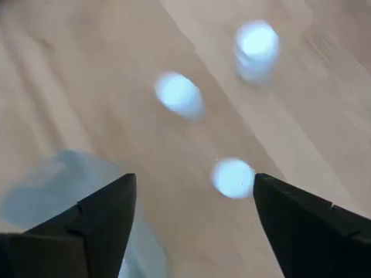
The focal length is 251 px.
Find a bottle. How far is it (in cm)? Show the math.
Pixel: (234, 177)
Endpoints: (230, 198), (235, 158)
Span in the image = sqrt((235 - 230)^2 + (198 - 158)^2) = 40 px
Actual span ≈ 4.0 cm
Depth = focal length * actual span / span in the image = 251 * 4.0 / 40 = 25.1 cm
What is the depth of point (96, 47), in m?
0.385
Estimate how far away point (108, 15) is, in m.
0.385
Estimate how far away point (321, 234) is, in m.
0.064
